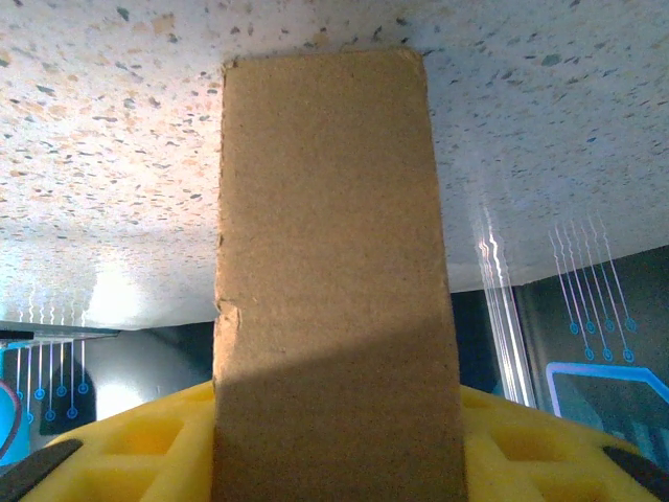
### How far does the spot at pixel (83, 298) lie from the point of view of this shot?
0.328 m

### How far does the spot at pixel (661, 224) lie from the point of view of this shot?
0.322 m

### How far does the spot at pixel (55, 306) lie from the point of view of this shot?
0.353 m

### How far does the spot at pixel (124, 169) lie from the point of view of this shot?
0.122 m

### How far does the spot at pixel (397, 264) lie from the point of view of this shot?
0.068 m

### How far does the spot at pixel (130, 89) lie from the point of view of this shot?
0.087 m

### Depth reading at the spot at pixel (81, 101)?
0.089 m

